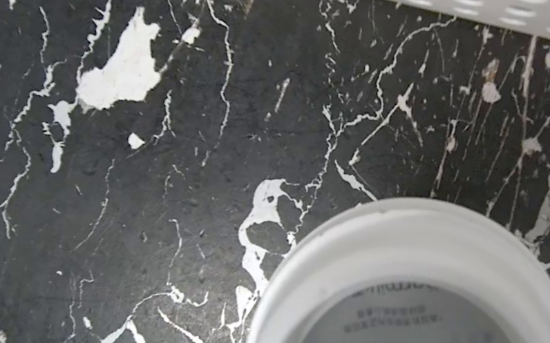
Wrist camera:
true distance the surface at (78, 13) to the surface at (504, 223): 18 centimetres
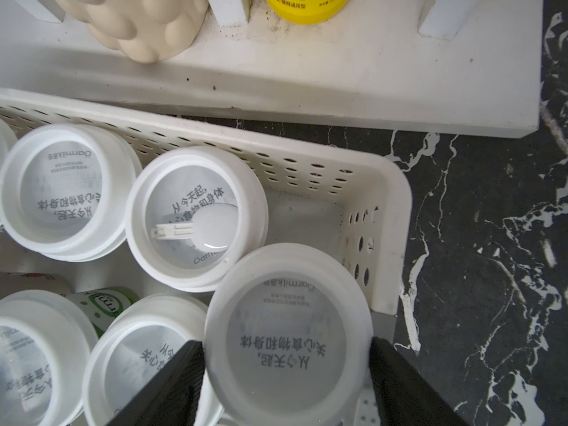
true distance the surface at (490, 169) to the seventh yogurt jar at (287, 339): 20 centimetres
